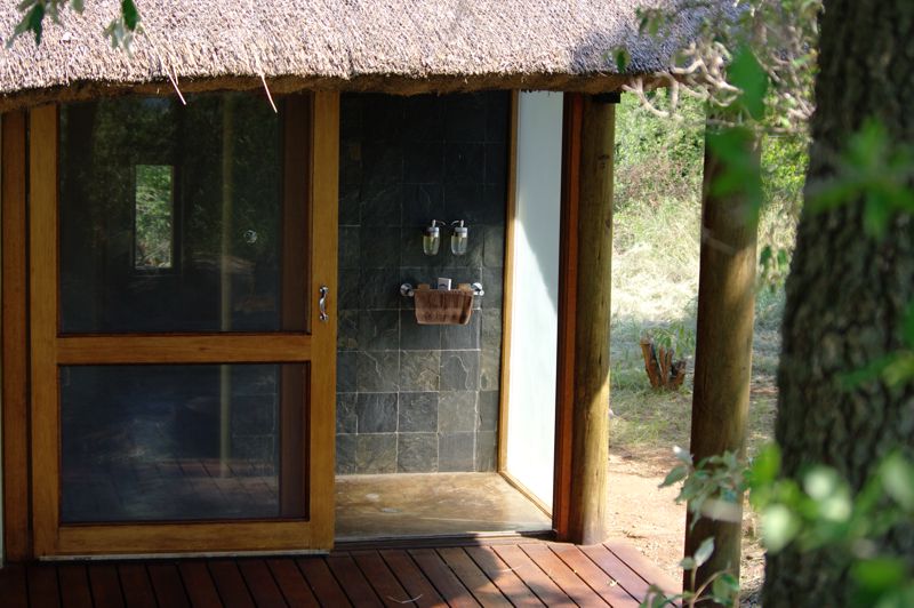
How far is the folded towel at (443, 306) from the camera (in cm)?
590.2
